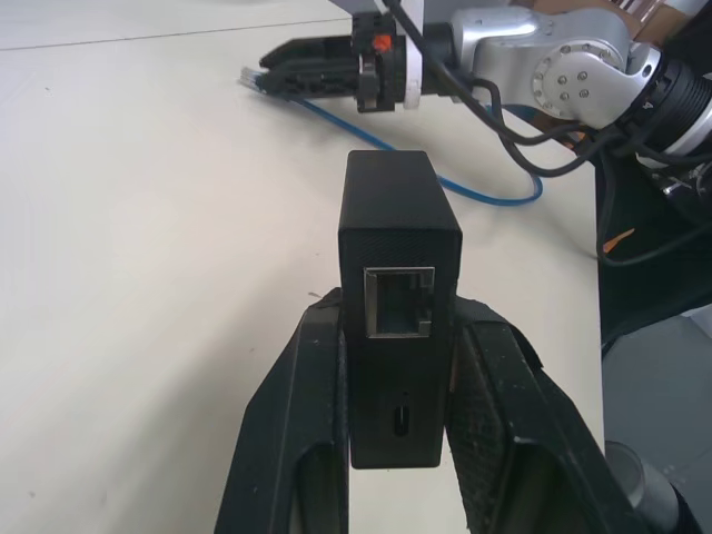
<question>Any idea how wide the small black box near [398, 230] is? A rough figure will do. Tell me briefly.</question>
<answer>Looks like 2 cm.</answer>
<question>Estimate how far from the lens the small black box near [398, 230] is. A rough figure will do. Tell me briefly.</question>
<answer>I'd say 7 cm.</answer>
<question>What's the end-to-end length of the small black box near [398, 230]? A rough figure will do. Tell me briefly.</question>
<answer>Roughly 7 cm at its longest.</answer>
